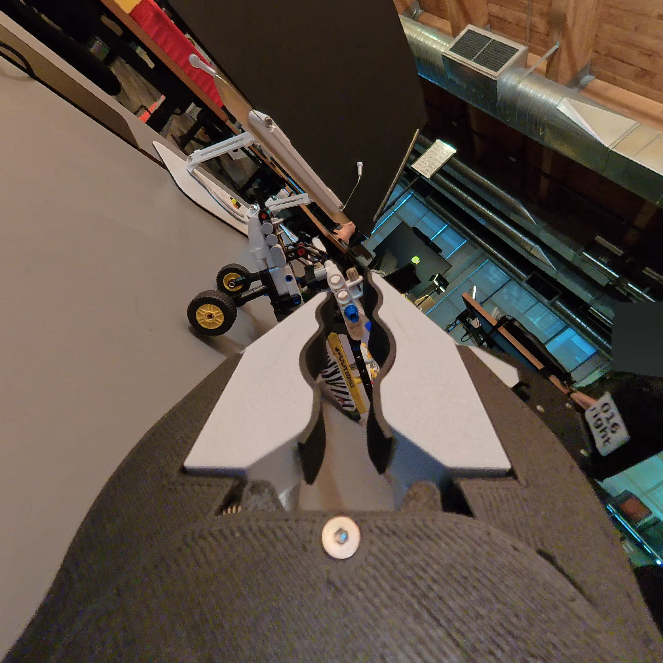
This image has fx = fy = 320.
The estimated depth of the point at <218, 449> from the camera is 70 millimeters.
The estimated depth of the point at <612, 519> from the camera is 4463 millimeters.
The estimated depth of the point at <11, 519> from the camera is 97 millimeters.
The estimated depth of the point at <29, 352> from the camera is 133 millimeters.
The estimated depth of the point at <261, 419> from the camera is 75 millimeters.
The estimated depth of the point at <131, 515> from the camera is 59 millimeters.
